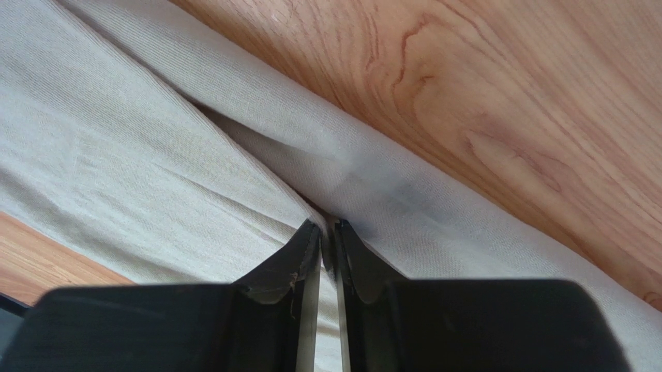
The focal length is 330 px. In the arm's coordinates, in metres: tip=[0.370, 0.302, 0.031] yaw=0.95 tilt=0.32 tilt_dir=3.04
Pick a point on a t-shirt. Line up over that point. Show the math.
T-shirt: pixel (117, 154)
Going straight down, the gripper lands at: (329, 209)
Error right in the picture ≈ -0.101 m
Error up in the picture ≈ 0.023 m
Picture right, in the arm's axes = (cos(yaw), sin(yaw)) = (cos(0.95), sin(0.95)) = (0.582, 0.813)
Picture up, in the arm's axes = (-sin(yaw), cos(yaw)) = (-0.813, 0.582)
Move = error right · picture right + error up · picture up = -0.101 · (0.582, 0.813) + 0.023 · (-0.813, 0.582) = (-0.077, -0.069) m
Target = tip + move = (0.370, 0.302) + (-0.077, -0.069) = (0.293, 0.233) m
Length of the move = √((-0.077)² + (-0.069)²) = 0.103 m
Lined up already (within 0.02 m)? 0.103 ≥ 0.02, so no
